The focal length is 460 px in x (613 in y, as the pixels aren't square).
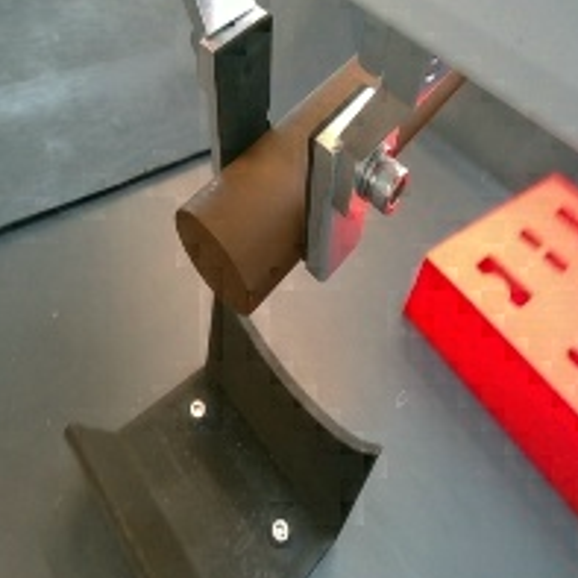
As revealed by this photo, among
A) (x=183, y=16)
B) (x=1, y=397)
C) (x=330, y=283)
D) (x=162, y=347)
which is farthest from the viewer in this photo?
(x=183, y=16)

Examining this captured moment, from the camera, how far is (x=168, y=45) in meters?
0.440

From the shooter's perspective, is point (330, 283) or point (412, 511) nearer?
point (412, 511)

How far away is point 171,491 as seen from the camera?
0.258 m

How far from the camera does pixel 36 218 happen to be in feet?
1.186

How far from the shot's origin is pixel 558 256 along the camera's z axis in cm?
40.8

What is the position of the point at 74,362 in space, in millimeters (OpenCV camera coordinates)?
(-143, 37, 297)

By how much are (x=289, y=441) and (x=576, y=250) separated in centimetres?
31.1

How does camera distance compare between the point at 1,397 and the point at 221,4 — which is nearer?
the point at 221,4

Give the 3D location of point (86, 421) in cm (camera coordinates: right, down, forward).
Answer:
(-12.6, 6.2, 27.6)

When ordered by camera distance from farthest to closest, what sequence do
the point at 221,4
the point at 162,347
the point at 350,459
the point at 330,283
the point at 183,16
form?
the point at 183,16 > the point at 330,283 > the point at 162,347 > the point at 350,459 > the point at 221,4

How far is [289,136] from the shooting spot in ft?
0.502

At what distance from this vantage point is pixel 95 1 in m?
0.397

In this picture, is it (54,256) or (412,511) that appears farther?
(54,256)

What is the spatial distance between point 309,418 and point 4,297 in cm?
22.7

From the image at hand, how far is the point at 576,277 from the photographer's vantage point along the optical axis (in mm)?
396

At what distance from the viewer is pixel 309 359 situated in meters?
0.346

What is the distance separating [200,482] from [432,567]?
0.144m

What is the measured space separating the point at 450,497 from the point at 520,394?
7.9 centimetres

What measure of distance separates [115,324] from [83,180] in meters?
0.117

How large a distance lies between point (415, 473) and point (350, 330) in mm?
99

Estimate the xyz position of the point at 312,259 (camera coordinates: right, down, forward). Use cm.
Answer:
(0.7, -0.7, 14.5)

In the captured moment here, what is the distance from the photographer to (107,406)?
0.934ft
